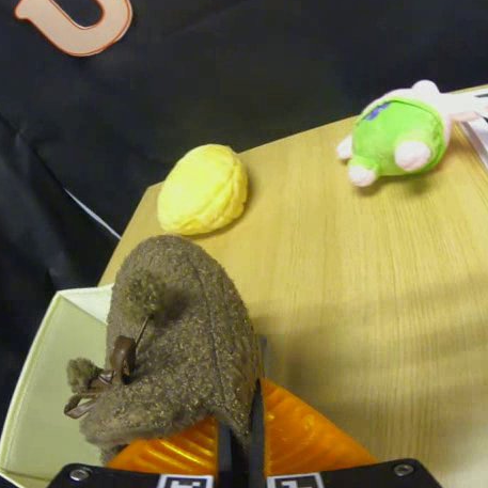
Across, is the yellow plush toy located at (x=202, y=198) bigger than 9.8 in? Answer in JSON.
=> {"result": false}
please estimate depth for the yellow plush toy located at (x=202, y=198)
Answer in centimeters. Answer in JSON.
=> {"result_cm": 51.8}
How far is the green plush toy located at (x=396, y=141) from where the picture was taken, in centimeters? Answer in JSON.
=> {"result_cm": 36.0}
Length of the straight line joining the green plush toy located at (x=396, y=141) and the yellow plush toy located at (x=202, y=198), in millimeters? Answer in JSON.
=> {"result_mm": 290}
